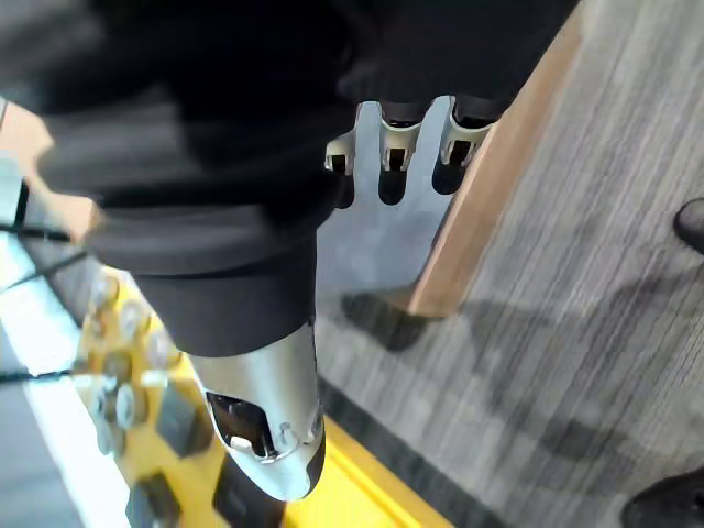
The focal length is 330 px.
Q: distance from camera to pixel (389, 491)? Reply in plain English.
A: That's 42.9 cm.
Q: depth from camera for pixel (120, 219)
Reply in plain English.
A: 5.0 cm or so.
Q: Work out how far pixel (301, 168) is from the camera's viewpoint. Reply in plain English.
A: Maybe 5.5 cm.
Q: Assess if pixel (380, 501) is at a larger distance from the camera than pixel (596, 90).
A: no
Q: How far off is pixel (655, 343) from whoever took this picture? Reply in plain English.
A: Depth: 45.4 cm.
